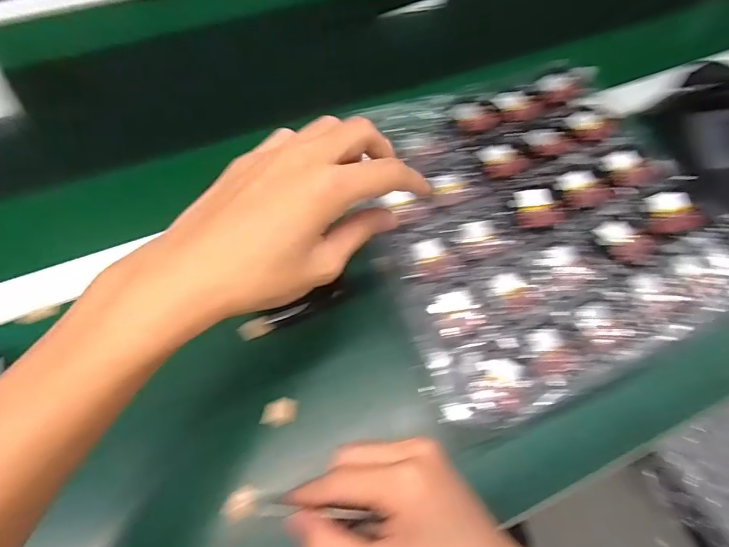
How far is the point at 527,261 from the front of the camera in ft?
1.058

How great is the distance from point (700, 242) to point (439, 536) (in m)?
0.301

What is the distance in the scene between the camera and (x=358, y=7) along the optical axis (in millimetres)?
840

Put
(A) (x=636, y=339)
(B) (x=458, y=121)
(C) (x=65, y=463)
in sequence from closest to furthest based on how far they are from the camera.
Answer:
(C) (x=65, y=463) < (A) (x=636, y=339) < (B) (x=458, y=121)

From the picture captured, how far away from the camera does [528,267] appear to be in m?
0.321

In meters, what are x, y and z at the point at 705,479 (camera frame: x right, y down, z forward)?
(0.691, 0.417, 0.770)

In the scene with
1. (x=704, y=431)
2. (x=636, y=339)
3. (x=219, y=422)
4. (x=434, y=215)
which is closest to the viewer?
(x=636, y=339)

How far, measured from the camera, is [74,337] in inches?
7.84

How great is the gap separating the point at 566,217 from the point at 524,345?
118 mm

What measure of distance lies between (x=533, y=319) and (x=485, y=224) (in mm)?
89

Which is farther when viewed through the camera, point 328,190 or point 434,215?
point 434,215

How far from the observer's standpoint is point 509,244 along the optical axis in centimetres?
32.9

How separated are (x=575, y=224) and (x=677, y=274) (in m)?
0.089

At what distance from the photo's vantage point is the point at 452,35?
3.791ft

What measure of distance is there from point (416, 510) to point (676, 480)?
0.882 m

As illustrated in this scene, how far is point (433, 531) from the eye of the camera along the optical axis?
0.234m

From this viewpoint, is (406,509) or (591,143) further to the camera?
(591,143)

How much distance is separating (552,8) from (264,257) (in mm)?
1210

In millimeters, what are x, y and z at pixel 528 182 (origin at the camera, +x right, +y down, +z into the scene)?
(144, -80, 349)

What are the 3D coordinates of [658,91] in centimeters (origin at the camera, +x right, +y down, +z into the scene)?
(32.6, -20.2, 42.7)

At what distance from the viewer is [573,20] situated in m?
1.052

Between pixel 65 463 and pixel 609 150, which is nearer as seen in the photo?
pixel 65 463

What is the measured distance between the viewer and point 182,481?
431 millimetres
